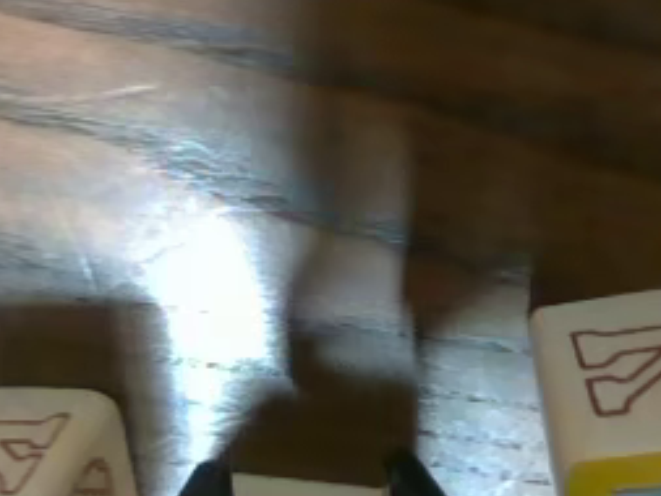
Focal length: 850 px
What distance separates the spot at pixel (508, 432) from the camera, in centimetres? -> 11.2
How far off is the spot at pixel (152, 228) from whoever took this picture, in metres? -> 0.107
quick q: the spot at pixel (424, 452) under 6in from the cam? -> yes
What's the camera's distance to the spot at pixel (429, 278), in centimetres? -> 10.5
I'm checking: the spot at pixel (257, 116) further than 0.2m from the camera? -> no
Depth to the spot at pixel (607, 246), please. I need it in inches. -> 4.0
